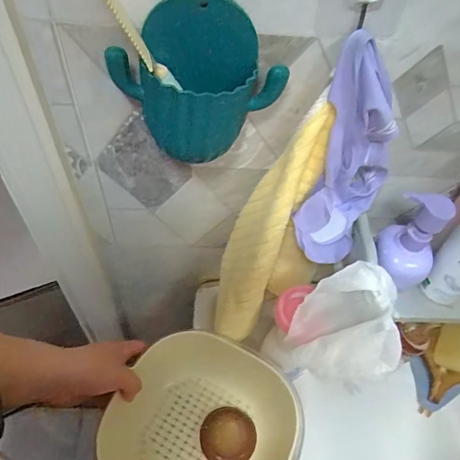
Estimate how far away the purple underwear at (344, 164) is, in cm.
38.4
